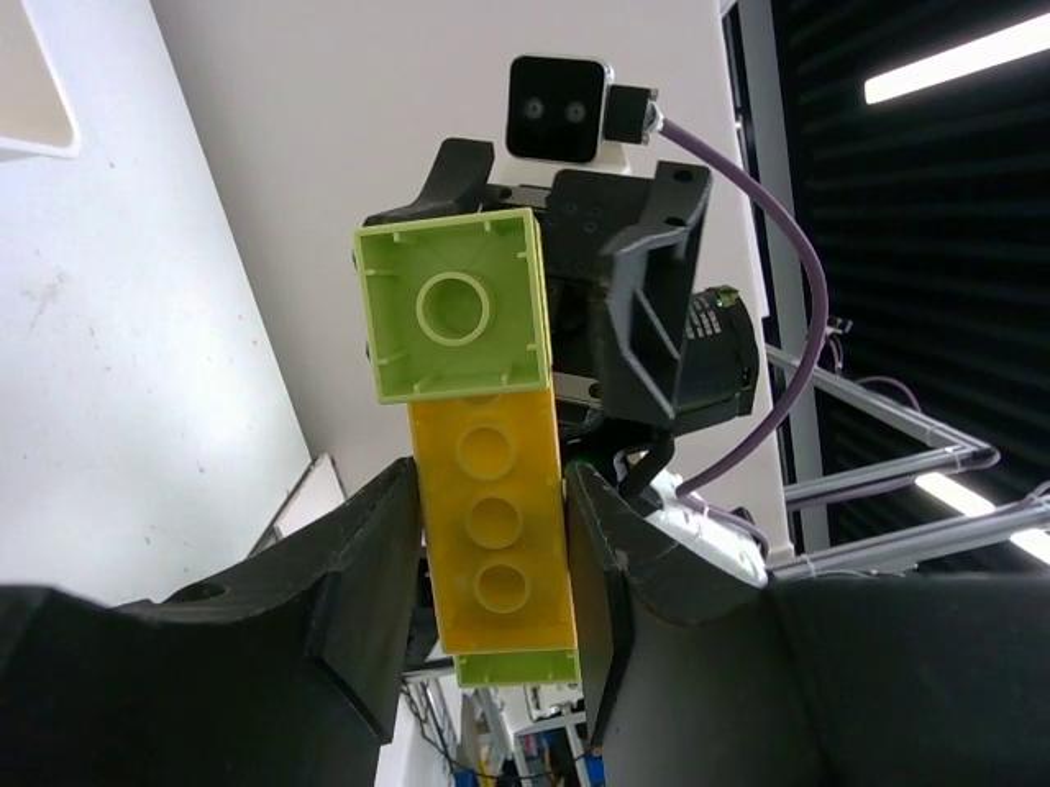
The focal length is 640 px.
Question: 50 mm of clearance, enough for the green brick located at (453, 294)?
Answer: Yes

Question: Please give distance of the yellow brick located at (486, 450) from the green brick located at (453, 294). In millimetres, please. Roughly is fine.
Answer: 35 mm

